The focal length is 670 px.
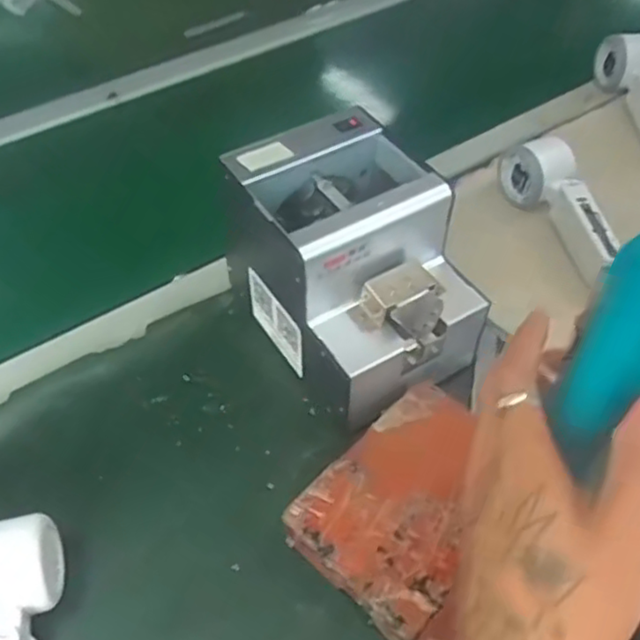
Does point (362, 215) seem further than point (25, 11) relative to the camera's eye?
No

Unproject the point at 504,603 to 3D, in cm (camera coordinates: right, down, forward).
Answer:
(7.5, 11.5, 27.2)

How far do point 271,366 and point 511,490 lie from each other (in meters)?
0.28

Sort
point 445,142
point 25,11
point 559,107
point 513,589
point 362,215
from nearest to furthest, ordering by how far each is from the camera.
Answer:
point 513,589
point 362,215
point 559,107
point 25,11
point 445,142

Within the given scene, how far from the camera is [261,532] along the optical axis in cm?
45.8

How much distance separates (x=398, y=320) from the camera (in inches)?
18.12

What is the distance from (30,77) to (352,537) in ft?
3.01

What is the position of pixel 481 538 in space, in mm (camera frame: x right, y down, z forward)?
(71, 95, 292)

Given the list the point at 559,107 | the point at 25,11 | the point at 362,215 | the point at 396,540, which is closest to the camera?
the point at 396,540

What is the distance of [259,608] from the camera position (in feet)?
1.39

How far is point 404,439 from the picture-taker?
0.46m

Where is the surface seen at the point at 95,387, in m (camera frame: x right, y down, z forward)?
(-0.177, 0.053, 0.526)

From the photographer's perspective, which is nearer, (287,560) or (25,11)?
(287,560)

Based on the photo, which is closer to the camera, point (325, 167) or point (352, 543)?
point (352, 543)

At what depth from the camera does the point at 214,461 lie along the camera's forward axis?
19.41 inches

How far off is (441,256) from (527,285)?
143 millimetres

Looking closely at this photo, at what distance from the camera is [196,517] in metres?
0.47

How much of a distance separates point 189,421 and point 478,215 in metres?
0.35

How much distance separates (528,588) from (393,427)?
201 mm

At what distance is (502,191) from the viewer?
0.68 m

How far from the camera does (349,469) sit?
1.453 feet

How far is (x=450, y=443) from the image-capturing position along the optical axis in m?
0.46

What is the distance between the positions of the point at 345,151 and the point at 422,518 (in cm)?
27.4
